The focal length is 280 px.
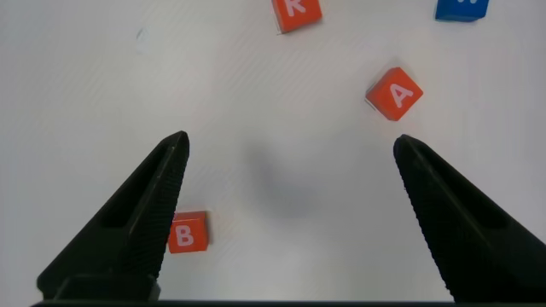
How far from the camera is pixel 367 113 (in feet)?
0.738

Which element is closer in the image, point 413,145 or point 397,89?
point 413,145

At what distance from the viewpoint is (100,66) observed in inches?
8.19

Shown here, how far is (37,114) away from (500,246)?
28.3 cm

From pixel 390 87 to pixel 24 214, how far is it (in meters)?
0.311

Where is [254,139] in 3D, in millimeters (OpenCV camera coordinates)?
(-11, -11, 224)

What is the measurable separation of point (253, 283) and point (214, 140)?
13.3 cm

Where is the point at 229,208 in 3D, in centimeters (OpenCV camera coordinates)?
(-3.2, 4.7, 23.3)

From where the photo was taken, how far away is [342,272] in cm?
24.9

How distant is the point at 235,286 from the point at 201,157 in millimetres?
120

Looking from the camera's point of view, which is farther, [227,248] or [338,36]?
[227,248]

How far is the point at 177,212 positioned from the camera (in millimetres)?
231

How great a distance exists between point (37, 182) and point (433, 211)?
274 mm

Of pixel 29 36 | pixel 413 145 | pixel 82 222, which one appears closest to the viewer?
pixel 413 145

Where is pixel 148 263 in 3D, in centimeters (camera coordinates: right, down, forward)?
(-3.6, 3.3, 8.1)

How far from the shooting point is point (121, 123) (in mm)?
216

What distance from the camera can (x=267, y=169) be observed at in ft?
0.750

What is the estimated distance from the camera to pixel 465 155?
0.236m

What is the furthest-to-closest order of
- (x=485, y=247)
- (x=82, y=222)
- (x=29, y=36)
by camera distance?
(x=82, y=222) → (x=29, y=36) → (x=485, y=247)

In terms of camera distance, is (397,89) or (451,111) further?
(451,111)

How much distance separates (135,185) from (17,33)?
0.205m

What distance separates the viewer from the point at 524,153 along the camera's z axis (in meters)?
0.238

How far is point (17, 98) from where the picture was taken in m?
0.209
